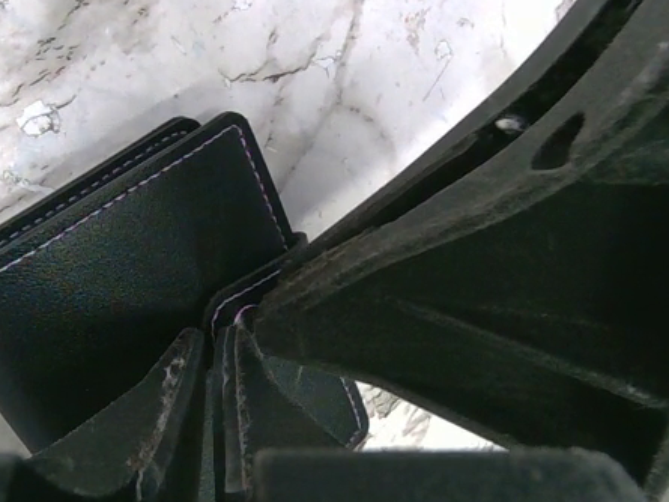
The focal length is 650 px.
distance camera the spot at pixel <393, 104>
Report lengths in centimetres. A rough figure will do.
About 20cm
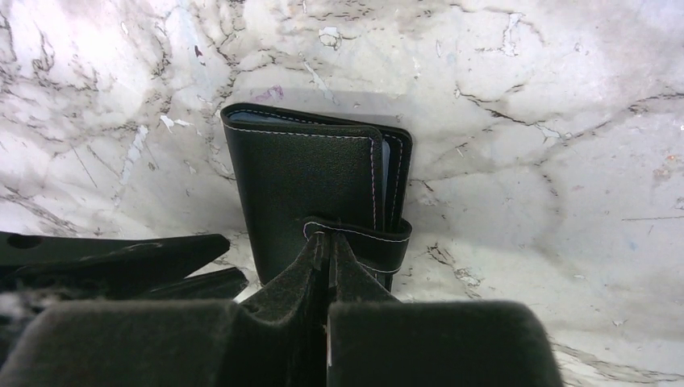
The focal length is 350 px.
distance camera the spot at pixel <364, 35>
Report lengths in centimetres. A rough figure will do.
About 12cm
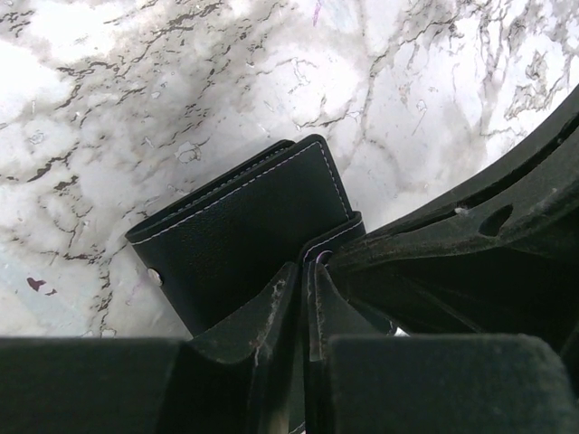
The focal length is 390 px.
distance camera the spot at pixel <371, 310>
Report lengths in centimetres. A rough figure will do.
About 14cm
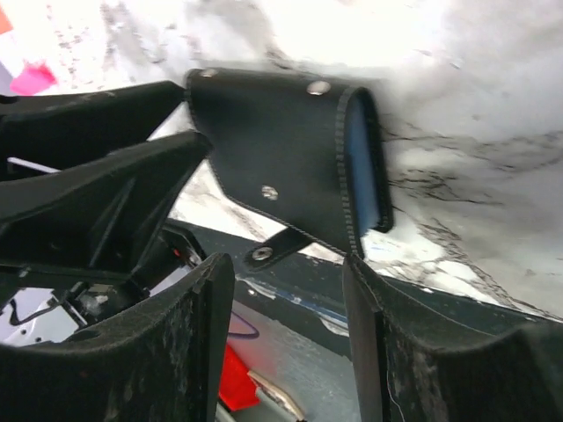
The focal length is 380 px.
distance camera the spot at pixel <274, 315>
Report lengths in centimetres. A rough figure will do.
About 40cm
